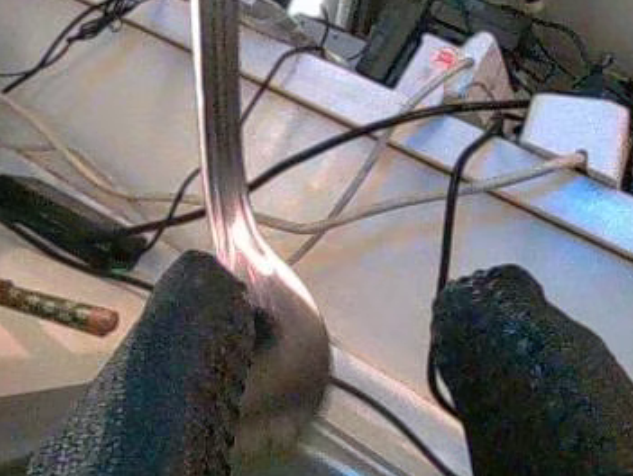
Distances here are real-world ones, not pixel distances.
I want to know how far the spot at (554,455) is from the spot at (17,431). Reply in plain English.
A string stretched from the spot at (554,455) to the spot at (17,431) would measure 30.2 cm.

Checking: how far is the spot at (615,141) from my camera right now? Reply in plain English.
The depth of the spot at (615,141) is 48.6 cm.

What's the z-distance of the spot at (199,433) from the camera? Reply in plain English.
The camera sees the spot at (199,433) at a depth of 6.9 cm.

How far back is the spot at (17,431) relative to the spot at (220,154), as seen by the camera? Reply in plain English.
The distance from the camera to the spot at (17,431) exceeds that to the spot at (220,154) by 20.1 cm.

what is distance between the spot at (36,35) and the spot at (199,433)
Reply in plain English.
The actual distance between the spot at (36,35) and the spot at (199,433) is close to 74.8 cm.

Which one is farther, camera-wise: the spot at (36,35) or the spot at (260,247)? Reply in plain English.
Between the spot at (36,35) and the spot at (260,247), the object deeper in the scene is the spot at (36,35).

